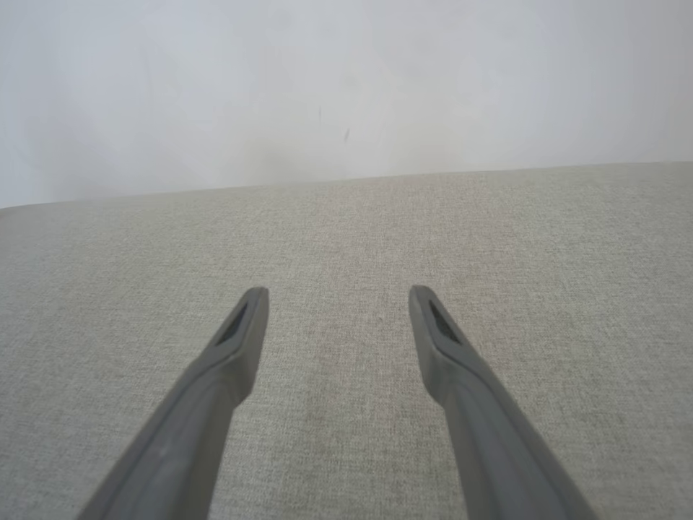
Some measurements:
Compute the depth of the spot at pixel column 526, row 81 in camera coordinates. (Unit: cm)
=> approximately 39.7 centimetres
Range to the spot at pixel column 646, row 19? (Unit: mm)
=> approximately 344 millimetres
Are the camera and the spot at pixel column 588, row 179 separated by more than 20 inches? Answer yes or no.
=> no
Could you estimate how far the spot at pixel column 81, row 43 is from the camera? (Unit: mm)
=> approximately 450 millimetres
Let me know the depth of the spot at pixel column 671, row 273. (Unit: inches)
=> approximately 7.1 inches
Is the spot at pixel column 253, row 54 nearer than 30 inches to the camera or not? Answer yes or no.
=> yes
